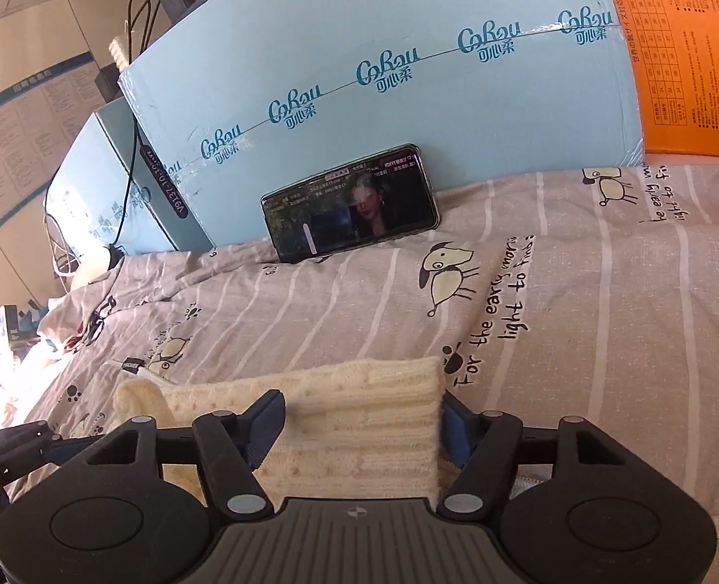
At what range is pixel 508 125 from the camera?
26.7 centimetres

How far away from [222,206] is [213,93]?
0.407 ft

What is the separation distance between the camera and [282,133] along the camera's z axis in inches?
12.20

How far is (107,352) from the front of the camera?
37.6 centimetres

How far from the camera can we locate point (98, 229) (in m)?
0.539

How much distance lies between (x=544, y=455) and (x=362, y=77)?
292 millimetres

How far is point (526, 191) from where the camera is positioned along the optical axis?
273mm

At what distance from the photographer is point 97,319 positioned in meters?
0.469

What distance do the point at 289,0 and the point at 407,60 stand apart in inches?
4.43

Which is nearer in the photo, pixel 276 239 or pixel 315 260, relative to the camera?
pixel 315 260

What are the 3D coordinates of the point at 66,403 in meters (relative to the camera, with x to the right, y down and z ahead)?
(-0.337, 0.124, 0.310)

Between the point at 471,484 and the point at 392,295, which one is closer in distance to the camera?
the point at 471,484

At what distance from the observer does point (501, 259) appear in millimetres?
203

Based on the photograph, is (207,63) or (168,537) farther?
(207,63)

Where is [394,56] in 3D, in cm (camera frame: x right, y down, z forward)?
(2.9, -18.9, 25.1)

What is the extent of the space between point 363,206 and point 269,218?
0.098m

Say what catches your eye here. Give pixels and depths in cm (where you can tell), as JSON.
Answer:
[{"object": "cream cable-knit sweater", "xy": [357, 415]}, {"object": "pale blue cardboard box", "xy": [367, 104], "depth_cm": 28.0}, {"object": "grey striped cartoon-print bedsheet", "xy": [589, 326], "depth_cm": 15.0}, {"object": "black smartphone", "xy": [350, 205], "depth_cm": 32.3}]

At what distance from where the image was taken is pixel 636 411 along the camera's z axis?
0.110m
